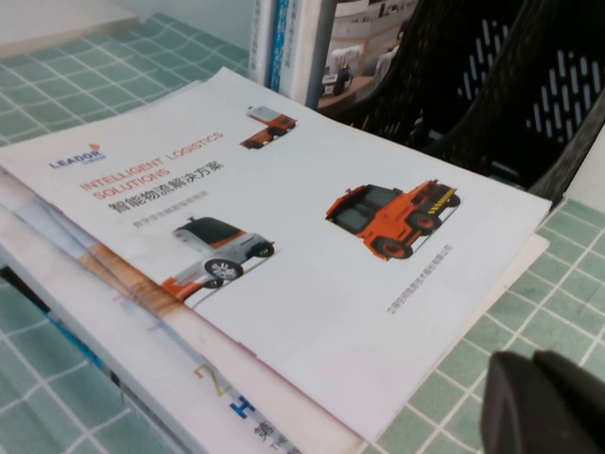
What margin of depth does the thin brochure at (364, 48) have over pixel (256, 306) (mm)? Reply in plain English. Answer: Depth-wise, the thin brochure at (364, 48) exceeds pixel (256, 306) by 221 millimetres.
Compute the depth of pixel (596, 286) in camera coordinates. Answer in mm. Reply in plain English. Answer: From the viewpoint of this photo, pixel (596, 286) is 493 millimetres away.
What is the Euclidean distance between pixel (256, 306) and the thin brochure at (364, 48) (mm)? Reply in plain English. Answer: Between pixel (256, 306) and the thin brochure at (364, 48), the distance is 315 millimetres.
